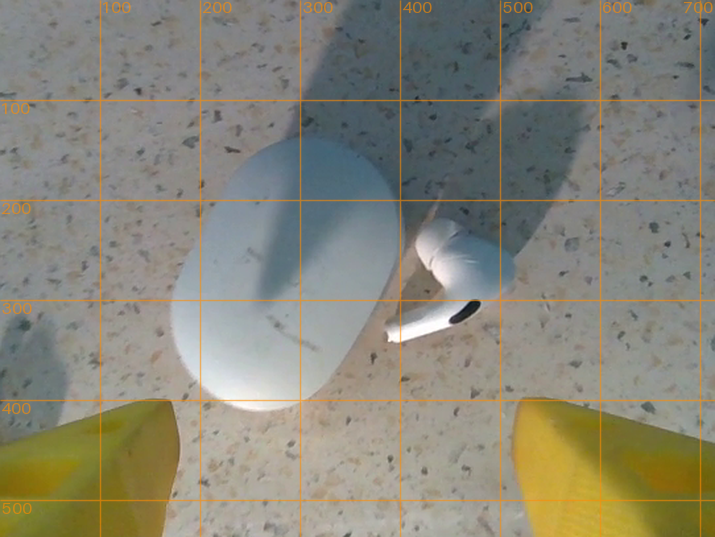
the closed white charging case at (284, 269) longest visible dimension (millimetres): 60
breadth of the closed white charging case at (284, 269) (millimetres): 40
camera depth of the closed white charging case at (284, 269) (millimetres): 105
